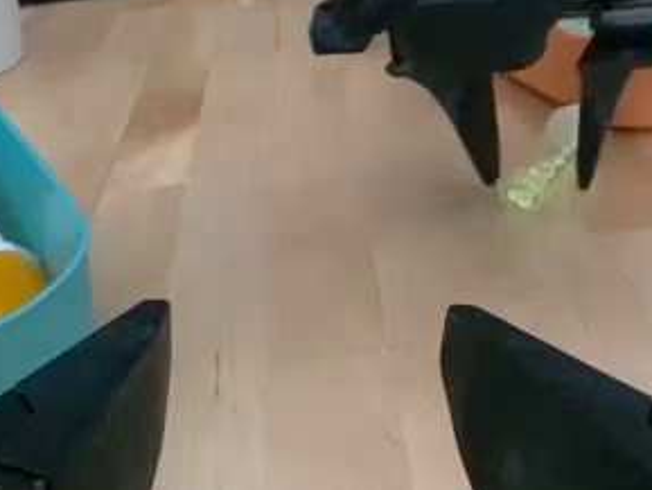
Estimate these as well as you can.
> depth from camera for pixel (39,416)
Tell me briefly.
In this image, the depth of pixel (39,416) is roughly 2.7 inches.
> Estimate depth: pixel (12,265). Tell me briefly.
In camera coordinates, pixel (12,265) has a depth of 11.3 inches.
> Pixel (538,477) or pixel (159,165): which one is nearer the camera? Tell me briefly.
Looking at pixel (538,477) and pixel (159,165), what sits nearer the lens is pixel (538,477).
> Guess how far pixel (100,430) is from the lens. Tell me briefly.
The estimated depth of pixel (100,430) from the camera is 2.8 inches.
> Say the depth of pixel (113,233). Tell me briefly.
Pixel (113,233) has a depth from the camera of 14.8 inches.
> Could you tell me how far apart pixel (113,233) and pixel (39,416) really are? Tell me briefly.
Straight-line distance, pixel (113,233) to pixel (39,416): 12.6 inches.
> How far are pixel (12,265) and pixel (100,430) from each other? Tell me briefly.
Measured in 3D, the distance from pixel (12,265) to pixel (100,430) is 9.4 inches.
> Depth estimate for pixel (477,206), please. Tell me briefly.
Pixel (477,206) sits 14.6 inches from the camera.
